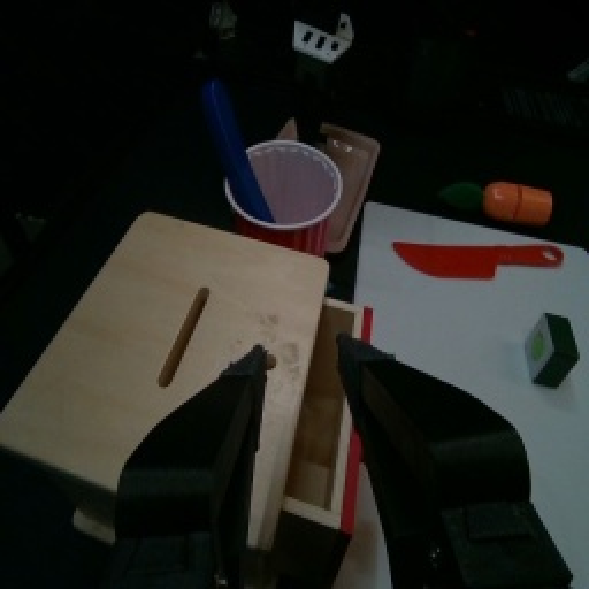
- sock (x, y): not in the image
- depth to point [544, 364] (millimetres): 298
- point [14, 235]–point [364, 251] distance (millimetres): 370
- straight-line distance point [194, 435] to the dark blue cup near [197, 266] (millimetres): dark blue cup not visible
